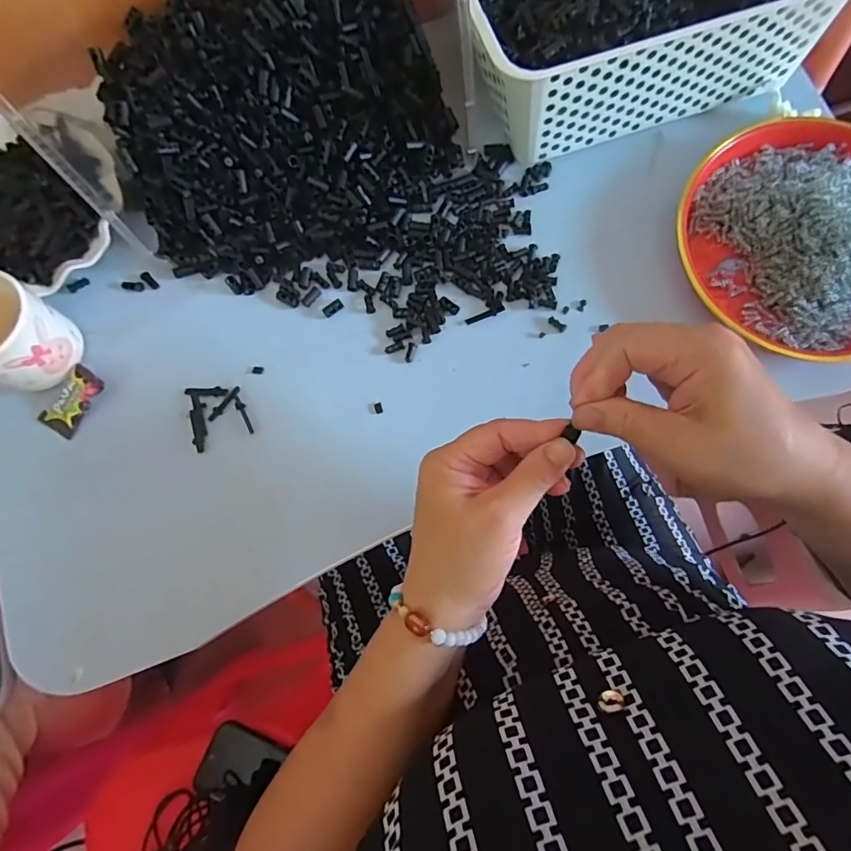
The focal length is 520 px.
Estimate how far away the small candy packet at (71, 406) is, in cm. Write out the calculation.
Endpoints: (92, 371), (53, 430)
Actual size: about 5.5 cm
Size in pixels = sqrt((92 - 53)^2 + (430 - 371)^2) = 71 px
Depth = focal length * actual size / size in pixels = 520 * 5.5 / 71 = 40.3 cm
